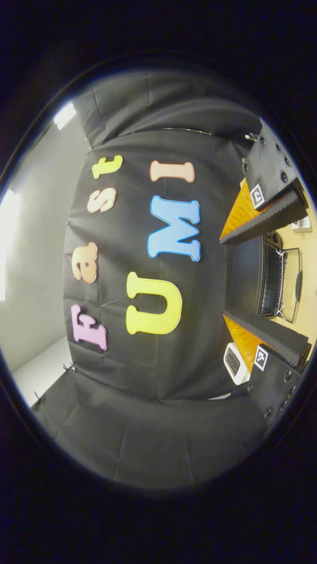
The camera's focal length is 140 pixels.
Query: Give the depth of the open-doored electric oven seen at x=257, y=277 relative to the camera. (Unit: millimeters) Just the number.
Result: 380
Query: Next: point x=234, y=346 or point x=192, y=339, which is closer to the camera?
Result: point x=234, y=346
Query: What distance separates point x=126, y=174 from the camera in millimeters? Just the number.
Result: 727
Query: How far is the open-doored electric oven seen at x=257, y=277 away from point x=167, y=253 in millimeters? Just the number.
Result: 510
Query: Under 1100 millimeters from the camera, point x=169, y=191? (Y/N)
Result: Y.
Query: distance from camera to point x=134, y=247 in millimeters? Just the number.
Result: 760
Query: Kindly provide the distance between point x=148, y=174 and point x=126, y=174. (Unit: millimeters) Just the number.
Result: 178
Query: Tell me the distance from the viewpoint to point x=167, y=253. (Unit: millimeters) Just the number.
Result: 737
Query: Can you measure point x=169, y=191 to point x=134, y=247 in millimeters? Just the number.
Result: 411
